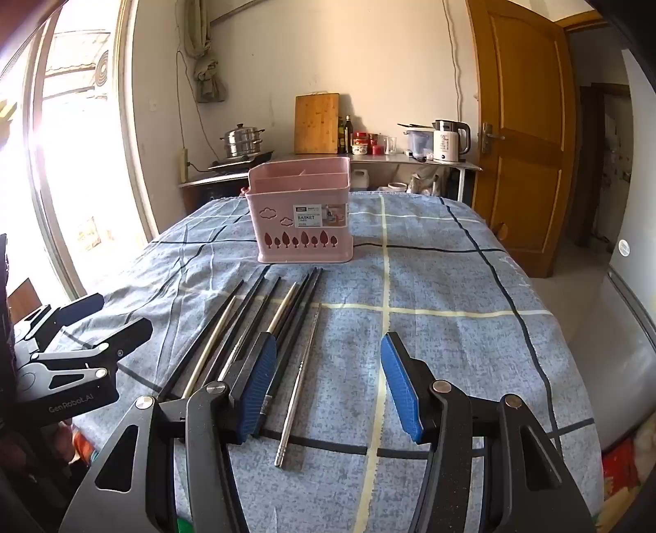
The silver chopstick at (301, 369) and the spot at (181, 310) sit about 19.0 centimeters from each other.
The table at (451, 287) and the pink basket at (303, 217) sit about 21.8 centimeters from each other.
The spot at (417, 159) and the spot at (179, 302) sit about 135.6 centimeters from each other.
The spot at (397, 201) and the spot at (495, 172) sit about 106.6 centimeters from each other.
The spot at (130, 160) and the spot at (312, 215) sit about 149.4 centimeters from each other.
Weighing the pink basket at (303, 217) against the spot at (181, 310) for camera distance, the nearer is the spot at (181, 310).
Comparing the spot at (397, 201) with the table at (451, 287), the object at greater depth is the spot at (397, 201).
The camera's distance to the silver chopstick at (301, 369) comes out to 21.4 centimeters.
